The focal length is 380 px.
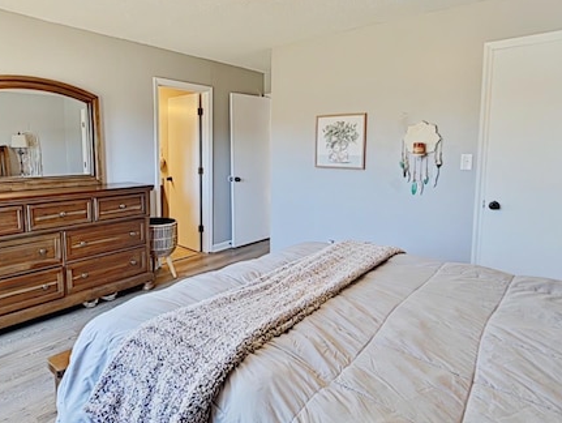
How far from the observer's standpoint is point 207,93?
4.45 m

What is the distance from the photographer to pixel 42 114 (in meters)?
3.00

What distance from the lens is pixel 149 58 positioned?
3741 mm

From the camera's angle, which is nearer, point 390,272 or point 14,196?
point 390,272

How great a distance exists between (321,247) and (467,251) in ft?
4.67

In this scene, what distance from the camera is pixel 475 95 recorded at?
282 cm

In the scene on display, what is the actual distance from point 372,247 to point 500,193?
1.28 m

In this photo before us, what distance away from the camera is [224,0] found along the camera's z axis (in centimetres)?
256

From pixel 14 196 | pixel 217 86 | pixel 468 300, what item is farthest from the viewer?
pixel 217 86

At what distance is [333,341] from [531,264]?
7.30ft

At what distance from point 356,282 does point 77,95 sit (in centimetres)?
291

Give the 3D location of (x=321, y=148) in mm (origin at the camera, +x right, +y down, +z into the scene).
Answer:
(372, -608, 3610)

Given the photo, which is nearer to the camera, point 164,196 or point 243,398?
point 243,398

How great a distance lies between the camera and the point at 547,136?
2612mm

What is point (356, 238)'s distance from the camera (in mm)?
3534

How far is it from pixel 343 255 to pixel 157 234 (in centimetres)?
222

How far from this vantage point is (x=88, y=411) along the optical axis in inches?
44.5

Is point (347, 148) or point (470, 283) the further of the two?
point (347, 148)

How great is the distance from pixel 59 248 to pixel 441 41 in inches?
130

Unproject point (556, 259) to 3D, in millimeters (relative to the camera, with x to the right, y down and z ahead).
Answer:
(1812, 302, 2717)

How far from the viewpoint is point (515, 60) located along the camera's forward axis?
8.69 feet

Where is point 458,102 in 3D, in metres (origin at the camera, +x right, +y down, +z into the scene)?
(1.31, -0.82, 2.90)

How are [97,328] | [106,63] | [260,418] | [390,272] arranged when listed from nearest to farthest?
1. [260,418]
2. [97,328]
3. [390,272]
4. [106,63]
